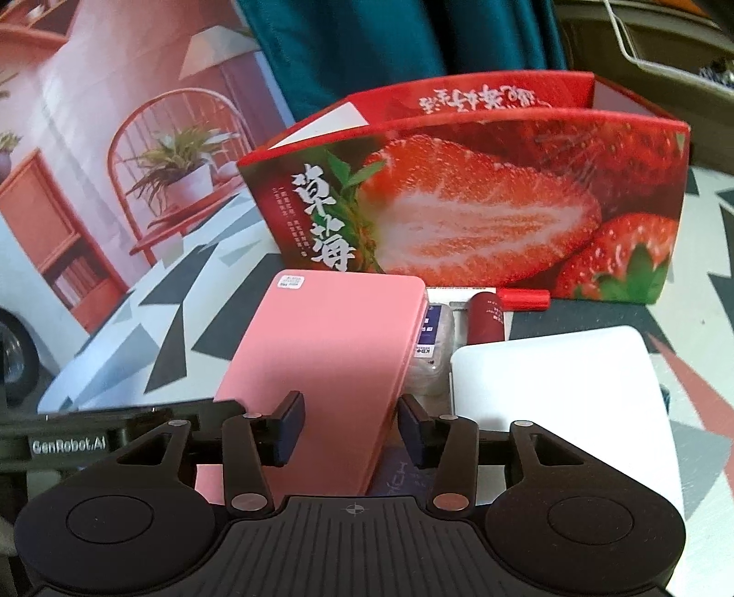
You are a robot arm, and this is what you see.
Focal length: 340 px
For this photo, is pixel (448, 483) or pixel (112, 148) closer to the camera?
Pixel (448, 483)

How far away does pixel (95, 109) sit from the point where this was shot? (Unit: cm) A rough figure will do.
Approximately 58cm

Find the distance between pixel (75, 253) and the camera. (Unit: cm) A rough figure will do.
Approximately 72cm

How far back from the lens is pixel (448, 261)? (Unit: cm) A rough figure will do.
Approximately 22cm

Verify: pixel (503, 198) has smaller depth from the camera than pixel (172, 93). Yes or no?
Yes

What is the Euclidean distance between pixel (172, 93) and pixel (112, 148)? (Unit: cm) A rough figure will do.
Approximately 22cm

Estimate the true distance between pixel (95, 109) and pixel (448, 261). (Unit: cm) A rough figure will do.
Approximately 96cm

